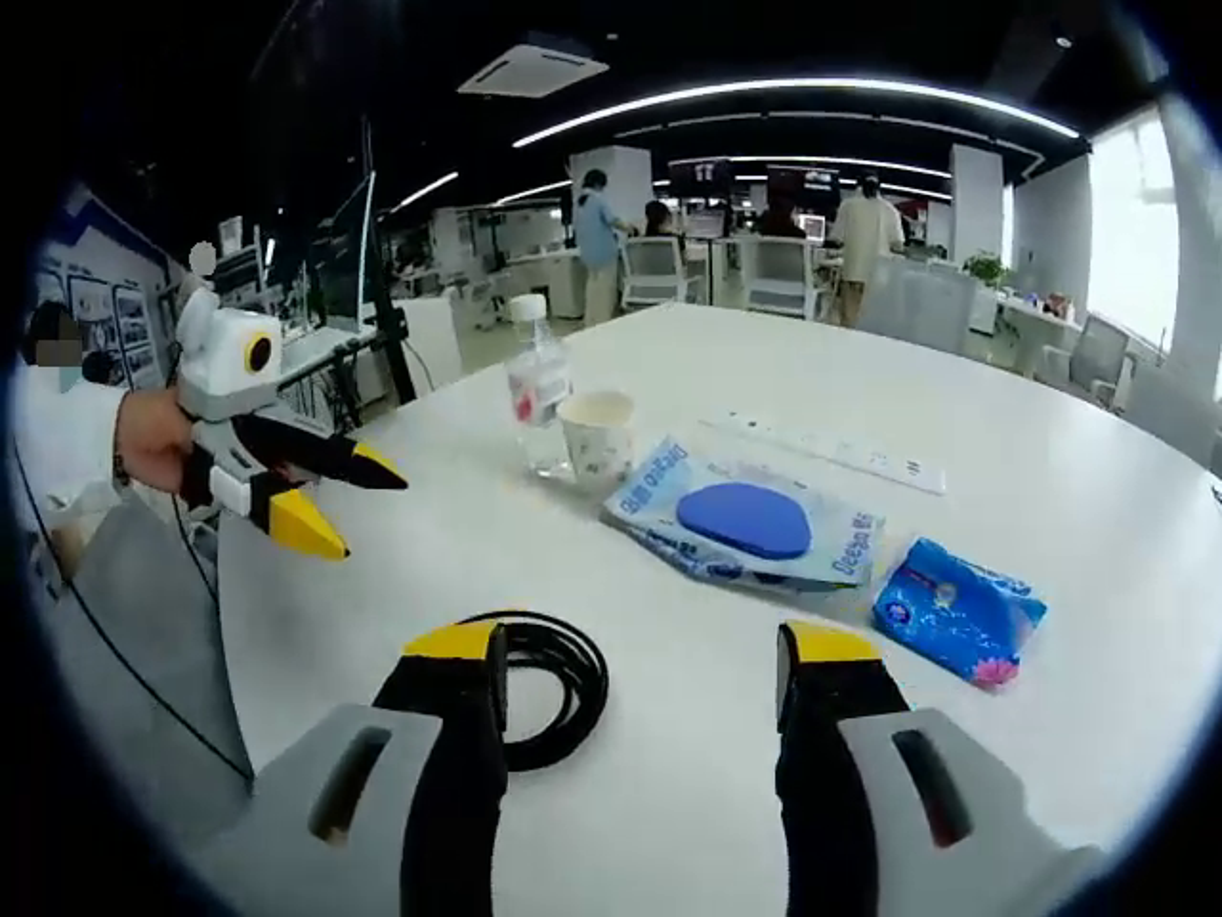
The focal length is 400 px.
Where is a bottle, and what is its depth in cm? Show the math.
Location: (541, 383)
Opposite edges: (511, 389), (570, 381)
Span in the image = sqrt((570 - 511)^2 + (389 - 381)^2) = 60 px
Physical span: about 5.4 cm
Depth = focal length * physical span / span in the image = 400 * 5.4 / 60 = 36.0 cm
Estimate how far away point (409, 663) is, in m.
0.07
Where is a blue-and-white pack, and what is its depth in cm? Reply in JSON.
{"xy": [842, 535], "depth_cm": 26.6}
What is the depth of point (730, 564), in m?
0.26
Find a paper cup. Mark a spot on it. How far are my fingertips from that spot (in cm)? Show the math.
Where the fingertips would meet: at (667, 608), depth: about 12.8 cm
Paper cup: at (596, 419), depth: about 33.6 cm
Ahead = object depth - fingertip depth = 33.6 - 12.8 = 20.8 cm
Right of the fingertips: about -4.2 cm
Down from the fingertips: about -7.6 cm
Straight-line distance = sqrt(ahead^2 + right^2 + down^2) = sqrt(20.8^2 + (-4.2)^2 + (-7.6)^2) = 22.5 cm
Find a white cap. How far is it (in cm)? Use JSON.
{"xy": [527, 306], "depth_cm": 32.6}
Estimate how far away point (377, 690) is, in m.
0.19
